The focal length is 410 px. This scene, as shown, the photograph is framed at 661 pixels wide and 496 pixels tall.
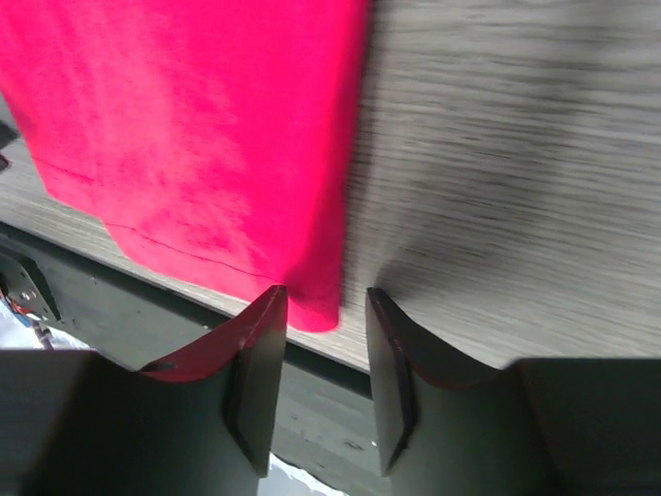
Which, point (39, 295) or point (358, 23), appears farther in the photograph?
point (39, 295)

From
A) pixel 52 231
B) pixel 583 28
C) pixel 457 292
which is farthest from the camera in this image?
pixel 52 231

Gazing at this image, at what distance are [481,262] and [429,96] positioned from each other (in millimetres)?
50

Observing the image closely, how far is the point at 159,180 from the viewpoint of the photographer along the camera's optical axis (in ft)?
0.53

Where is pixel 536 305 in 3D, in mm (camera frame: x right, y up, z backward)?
(60, -17, -118)

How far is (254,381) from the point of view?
0.09 m

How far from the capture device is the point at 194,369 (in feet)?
0.23

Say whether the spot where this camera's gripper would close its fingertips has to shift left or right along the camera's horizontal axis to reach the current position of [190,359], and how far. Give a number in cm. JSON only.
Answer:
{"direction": "left", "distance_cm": 2.5}

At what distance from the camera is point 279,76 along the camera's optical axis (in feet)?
0.36

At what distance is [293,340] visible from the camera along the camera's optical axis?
0.641 feet

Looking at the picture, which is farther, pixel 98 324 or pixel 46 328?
pixel 46 328

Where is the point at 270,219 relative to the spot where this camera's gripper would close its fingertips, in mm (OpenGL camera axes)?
(-18, 27, 11)

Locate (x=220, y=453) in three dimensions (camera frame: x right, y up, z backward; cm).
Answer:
(-1.9, -3.5, -6.9)

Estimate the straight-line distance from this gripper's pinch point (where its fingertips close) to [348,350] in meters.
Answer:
0.04

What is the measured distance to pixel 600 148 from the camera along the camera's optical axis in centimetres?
8.9

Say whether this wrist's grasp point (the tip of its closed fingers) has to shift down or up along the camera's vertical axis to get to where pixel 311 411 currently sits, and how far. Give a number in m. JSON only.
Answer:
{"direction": "down", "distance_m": 0.070}

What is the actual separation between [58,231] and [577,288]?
0.30 m

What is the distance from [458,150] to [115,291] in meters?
0.25

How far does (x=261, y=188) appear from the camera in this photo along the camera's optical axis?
133mm

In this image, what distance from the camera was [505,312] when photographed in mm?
125

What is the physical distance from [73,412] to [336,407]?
18.2 centimetres

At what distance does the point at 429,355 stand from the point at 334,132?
65 mm

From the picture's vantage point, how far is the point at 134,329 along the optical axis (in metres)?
0.28

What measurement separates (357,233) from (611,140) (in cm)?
7.5

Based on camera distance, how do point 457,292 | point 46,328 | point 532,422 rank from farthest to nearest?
point 46,328 → point 457,292 → point 532,422

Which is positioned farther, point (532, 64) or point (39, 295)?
point (39, 295)

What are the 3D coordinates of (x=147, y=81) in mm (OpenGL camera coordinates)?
(-64, 57, -138)
